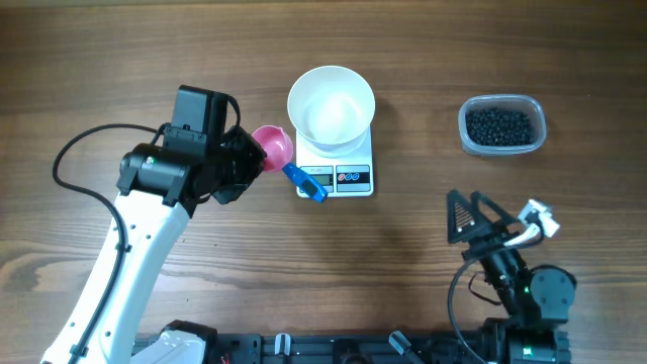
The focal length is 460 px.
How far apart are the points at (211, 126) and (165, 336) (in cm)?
31.4
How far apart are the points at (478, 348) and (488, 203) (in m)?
0.23
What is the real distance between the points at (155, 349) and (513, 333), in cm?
48.3
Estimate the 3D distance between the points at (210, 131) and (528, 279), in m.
0.45
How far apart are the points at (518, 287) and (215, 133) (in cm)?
45.0
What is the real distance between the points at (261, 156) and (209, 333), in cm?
28.1
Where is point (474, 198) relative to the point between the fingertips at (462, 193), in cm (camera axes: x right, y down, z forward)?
3.1, 0.9, 3.6
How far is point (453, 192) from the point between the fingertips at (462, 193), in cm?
5.2
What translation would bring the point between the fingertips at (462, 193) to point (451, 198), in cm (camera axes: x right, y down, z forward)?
-3.0, 0.7, -4.3
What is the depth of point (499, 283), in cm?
68.5
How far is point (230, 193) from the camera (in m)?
0.65
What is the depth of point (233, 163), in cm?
61.1
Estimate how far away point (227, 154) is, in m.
0.61
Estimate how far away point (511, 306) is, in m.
0.67
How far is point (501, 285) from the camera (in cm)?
68.4
